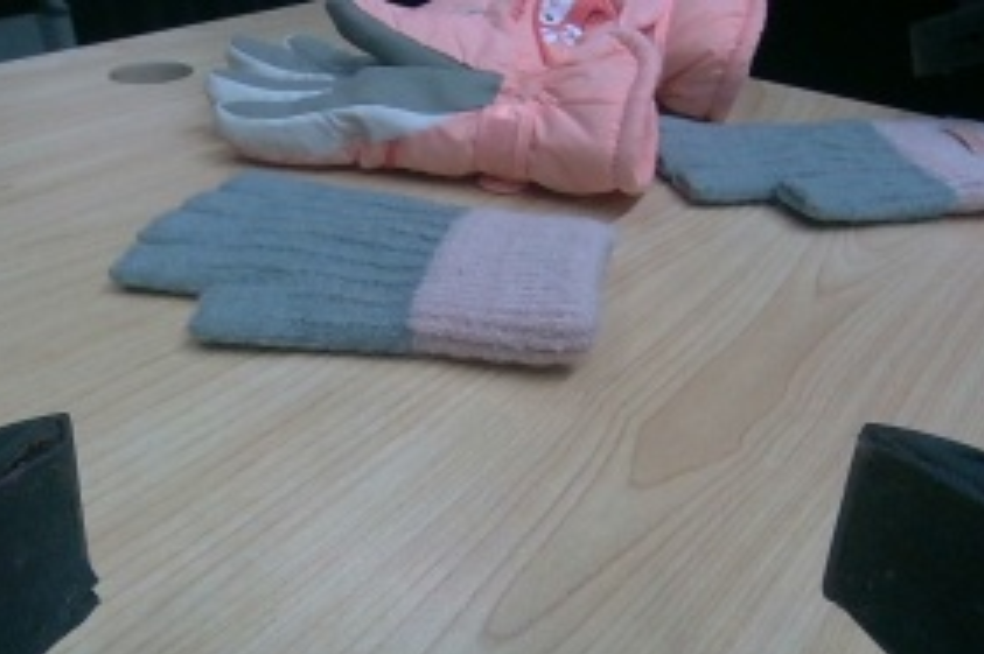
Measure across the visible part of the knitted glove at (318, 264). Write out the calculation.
True size ~ 15.4 cm
Opposite edges: (128, 252), (597, 283)
Size in pixels = sqrt((597 - 128)**2 + (283 - 252)**2) = 470 px
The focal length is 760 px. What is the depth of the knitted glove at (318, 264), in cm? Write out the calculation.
Distance from the camera = focal length * true size / size in pixels = 760 * 15.4 / 470 = 24.9 cm
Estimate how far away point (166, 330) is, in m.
0.234
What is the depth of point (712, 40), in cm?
35.7
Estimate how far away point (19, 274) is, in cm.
26.1
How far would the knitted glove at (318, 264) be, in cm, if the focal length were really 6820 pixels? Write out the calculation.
Distance from the camera = focal length * true size / size in pixels = 6820 * 15.4 / 470 = 223.5 cm
